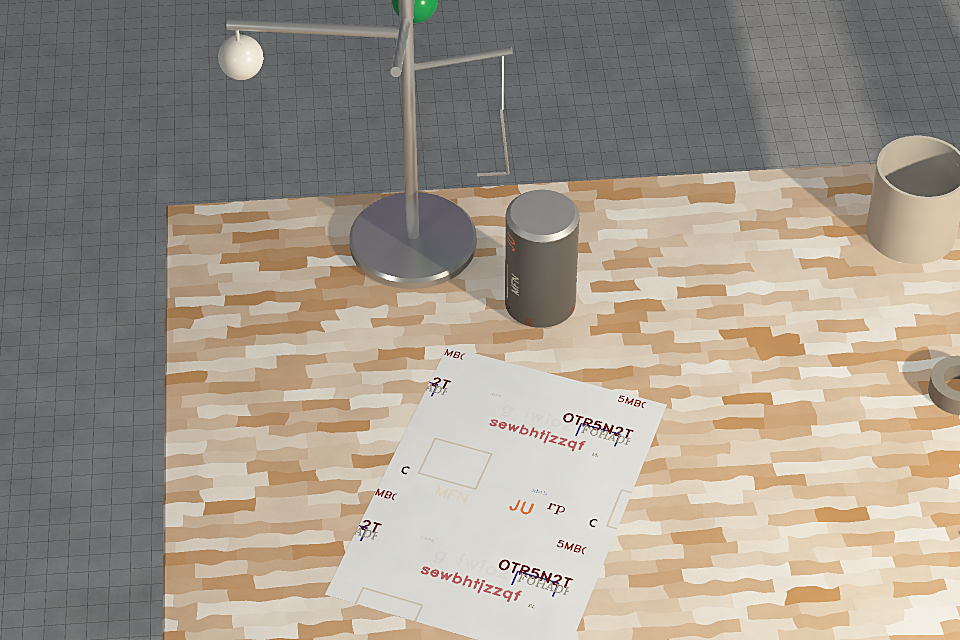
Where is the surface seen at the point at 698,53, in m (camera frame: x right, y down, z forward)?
(0.334, -0.408, 3.599)

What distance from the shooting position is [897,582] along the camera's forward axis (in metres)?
1.979

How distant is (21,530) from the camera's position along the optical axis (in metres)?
2.982

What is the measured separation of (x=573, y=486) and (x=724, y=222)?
35.9 cm

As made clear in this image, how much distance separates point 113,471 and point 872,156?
3.949 ft

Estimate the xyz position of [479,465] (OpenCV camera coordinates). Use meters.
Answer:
(0.000, 0.128, 2.065)

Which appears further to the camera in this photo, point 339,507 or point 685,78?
point 685,78

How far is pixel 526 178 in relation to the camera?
3.414 meters

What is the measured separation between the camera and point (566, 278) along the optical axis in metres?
2.134

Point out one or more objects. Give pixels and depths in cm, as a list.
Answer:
- ball (240, 57): 206.0 cm

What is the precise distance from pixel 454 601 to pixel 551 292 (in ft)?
1.058

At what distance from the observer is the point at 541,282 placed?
6.972ft

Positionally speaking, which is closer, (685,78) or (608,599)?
(608,599)

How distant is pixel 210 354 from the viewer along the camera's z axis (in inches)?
84.82

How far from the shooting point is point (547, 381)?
6.992 feet

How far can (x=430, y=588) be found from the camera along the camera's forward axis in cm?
197.6

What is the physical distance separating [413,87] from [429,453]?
1.069ft
